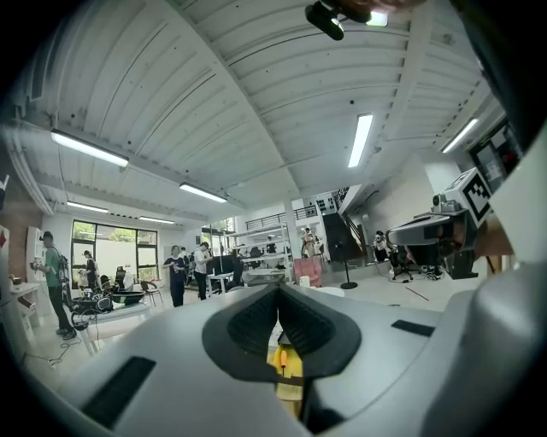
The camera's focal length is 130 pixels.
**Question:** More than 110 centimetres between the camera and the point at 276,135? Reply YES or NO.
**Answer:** YES

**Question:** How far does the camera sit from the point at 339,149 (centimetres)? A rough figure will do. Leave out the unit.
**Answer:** 222

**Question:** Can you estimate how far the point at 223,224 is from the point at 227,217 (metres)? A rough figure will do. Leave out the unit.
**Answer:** 1.69

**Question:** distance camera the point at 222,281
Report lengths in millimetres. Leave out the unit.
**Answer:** 2748

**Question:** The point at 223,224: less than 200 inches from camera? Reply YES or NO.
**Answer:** NO

